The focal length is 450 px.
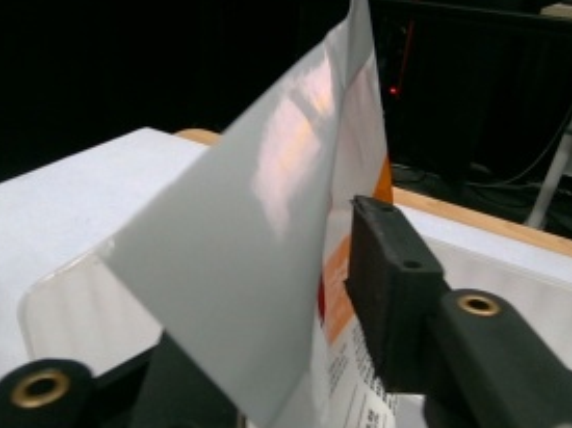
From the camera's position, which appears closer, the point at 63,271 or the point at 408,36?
the point at 63,271

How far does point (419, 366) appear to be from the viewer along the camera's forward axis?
0.077m

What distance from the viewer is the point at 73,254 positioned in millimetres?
331

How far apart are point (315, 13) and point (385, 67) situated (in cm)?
70.8

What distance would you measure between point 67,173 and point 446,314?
44.1cm

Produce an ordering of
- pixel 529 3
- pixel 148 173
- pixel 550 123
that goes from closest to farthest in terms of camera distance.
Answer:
pixel 148 173 → pixel 529 3 → pixel 550 123

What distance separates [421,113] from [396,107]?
0.149 metres

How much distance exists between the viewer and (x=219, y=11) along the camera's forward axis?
1.324 m

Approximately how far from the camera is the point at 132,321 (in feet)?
0.679

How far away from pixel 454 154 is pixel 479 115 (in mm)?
190

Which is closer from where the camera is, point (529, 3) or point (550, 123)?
point (529, 3)

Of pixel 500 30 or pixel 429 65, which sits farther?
pixel 429 65

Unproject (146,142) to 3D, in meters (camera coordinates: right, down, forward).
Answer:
(-0.157, -0.080, 0.505)

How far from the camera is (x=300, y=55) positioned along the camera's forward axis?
1.322 metres

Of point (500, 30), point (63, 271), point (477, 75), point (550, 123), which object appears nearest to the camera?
point (63, 271)

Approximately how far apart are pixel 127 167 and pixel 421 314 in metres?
0.423

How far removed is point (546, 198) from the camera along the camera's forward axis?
58.04 inches

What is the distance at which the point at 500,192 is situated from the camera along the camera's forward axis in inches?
73.71

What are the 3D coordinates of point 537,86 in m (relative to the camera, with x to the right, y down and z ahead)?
(0.933, -0.475, 1.688)

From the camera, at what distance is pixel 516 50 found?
167.7 centimetres

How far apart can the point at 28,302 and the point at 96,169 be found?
30.5 centimetres

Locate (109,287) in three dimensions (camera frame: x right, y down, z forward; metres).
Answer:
(-0.077, 0.032, 0.195)

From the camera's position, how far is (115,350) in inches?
7.93
